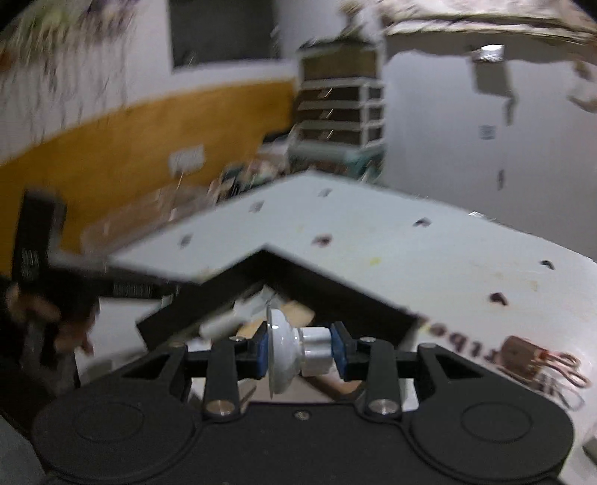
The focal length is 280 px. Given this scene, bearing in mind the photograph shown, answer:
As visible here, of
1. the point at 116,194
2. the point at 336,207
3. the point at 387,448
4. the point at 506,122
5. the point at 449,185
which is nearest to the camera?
the point at 387,448

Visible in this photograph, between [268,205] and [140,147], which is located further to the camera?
[140,147]

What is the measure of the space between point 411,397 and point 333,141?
3.508ft

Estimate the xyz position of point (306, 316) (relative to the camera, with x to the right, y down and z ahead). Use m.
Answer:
(0.002, 0.060, 0.281)

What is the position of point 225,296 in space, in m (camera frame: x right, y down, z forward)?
(-0.088, 0.042, 0.302)

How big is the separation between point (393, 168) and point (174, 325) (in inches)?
46.36

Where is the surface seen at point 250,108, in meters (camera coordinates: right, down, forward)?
(-0.264, -0.735, 1.197)

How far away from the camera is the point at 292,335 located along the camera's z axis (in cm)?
12.3

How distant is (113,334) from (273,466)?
1.222 ft

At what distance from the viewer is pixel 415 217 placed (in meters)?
0.506

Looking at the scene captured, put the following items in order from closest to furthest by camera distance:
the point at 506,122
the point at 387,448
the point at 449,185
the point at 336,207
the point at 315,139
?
the point at 387,448, the point at 336,207, the point at 506,122, the point at 449,185, the point at 315,139

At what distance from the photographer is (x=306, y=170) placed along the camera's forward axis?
3.797 ft

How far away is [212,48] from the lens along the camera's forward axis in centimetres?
98.6

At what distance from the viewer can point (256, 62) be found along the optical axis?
1119 mm

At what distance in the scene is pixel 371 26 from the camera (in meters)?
0.870

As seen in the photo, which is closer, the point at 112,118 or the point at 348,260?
the point at 348,260

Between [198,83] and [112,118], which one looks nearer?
[112,118]

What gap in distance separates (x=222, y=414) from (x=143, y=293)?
0.594ft

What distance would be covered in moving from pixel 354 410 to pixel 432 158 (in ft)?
3.949

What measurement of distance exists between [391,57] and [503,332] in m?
1.155

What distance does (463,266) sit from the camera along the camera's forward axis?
1.200 ft

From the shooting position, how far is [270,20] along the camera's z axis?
1.118 m

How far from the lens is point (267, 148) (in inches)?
49.55
